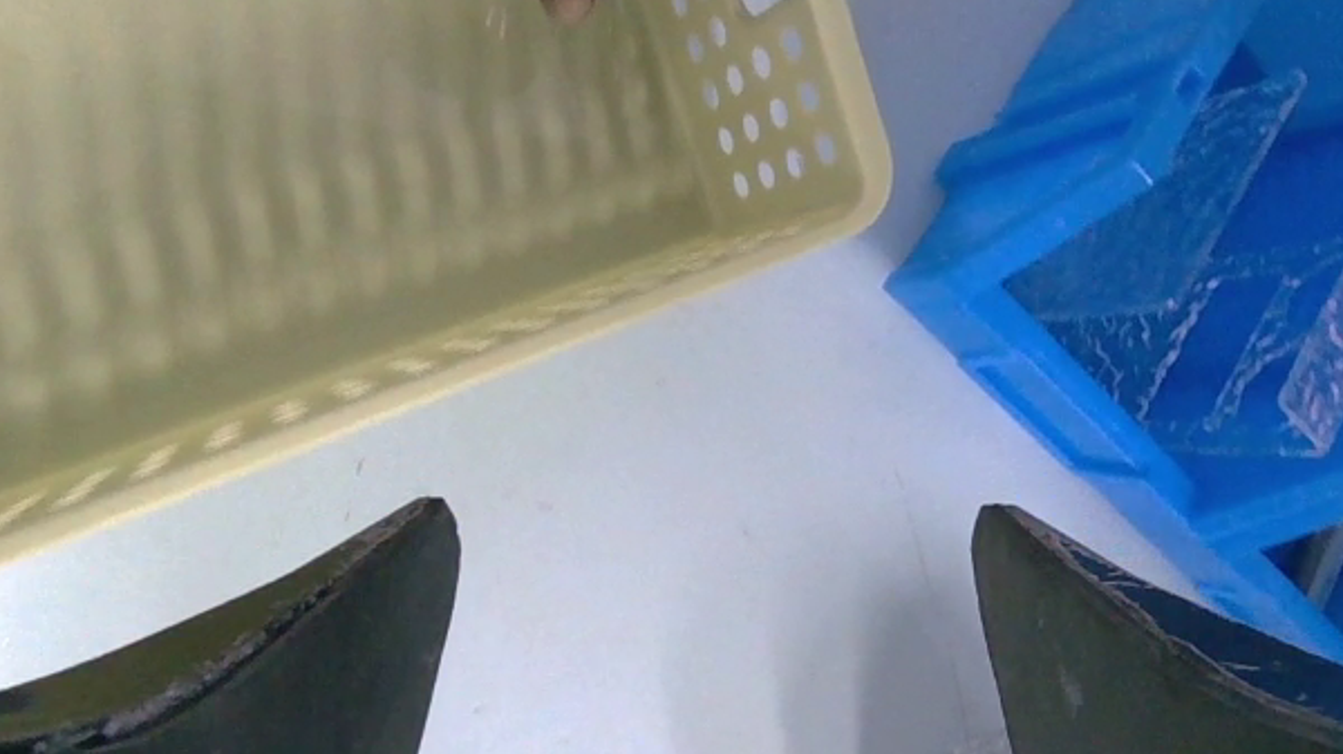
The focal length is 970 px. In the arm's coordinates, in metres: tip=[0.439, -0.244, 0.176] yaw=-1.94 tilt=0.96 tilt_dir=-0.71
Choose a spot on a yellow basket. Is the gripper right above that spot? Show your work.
Yellow basket: pixel (215, 204)
Going straight down, the gripper lands at: (493, 475)
Offset right in the picture ≈ -0.077 m
Offset up in the picture ≈ 0.076 m
Picture right, in the arm's axes = (cos(yaw), sin(yaw)) = (cos(-1.94), sin(-1.94)) = (-0.361, -0.933)
Picture up, in the arm's axes = (-sin(yaw), cos(yaw)) = (0.933, -0.361)
Move = offset right · picture right + offset up · picture up = -0.077 · (-0.361, -0.933) + 0.076 · (0.933, -0.361) = (0.099, 0.044) m
Target = tip + move = (0.439, -0.244) + (0.099, 0.044) = (0.538, -0.200) m
Distance to move = √(0.099² + 0.044²) = 0.108 m
Lined up (within 0.02 m)? 0.108 ≥ 0.02, so no
